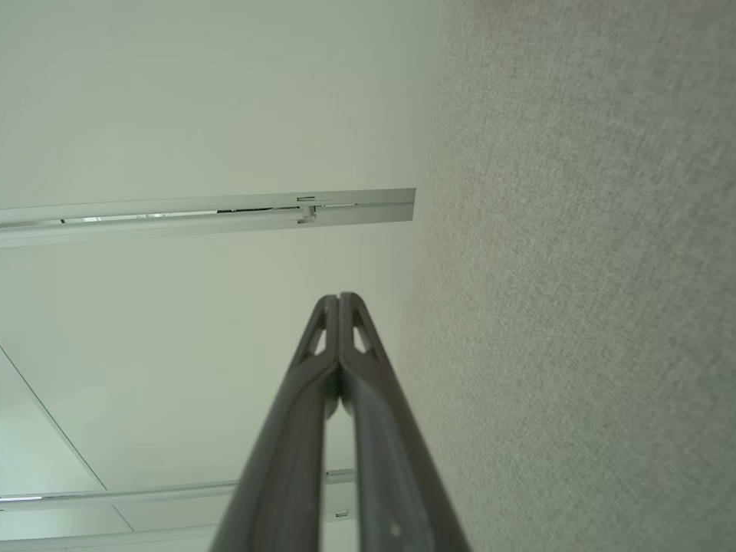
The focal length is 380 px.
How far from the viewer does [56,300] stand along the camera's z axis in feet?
2.17

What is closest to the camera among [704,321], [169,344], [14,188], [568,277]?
[704,321]

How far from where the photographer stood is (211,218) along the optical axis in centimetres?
65.8

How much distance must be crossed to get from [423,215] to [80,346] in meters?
0.76

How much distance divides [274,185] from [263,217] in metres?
0.06

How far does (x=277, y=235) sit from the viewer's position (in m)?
0.71

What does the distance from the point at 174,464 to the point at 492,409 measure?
3.376ft

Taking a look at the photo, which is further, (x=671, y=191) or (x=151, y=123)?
(x=151, y=123)

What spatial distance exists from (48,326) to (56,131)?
1.278 feet

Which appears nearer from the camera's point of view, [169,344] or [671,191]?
[671,191]

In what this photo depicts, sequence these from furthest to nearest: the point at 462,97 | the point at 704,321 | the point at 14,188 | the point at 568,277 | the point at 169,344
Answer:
1. the point at 169,344
2. the point at 14,188
3. the point at 462,97
4. the point at 568,277
5. the point at 704,321

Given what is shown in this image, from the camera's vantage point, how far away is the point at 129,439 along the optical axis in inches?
35.07

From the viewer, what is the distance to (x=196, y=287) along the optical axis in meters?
0.72

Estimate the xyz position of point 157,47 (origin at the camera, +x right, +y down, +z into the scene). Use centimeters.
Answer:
(-30.7, -33.5, 51.7)

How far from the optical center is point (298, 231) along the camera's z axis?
721mm

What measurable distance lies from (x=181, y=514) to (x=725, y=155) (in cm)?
140.5

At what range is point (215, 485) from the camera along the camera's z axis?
106.2cm

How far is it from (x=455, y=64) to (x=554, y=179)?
0.508ft

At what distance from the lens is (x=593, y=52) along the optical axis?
158 mm

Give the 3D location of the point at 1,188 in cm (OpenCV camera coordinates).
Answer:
(-60.7, -14.7, 55.4)

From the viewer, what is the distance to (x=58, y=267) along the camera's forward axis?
63.3cm

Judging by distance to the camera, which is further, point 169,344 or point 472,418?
point 169,344

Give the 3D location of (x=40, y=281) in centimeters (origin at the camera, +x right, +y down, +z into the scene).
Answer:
(-60.9, 1.1, 63.6)
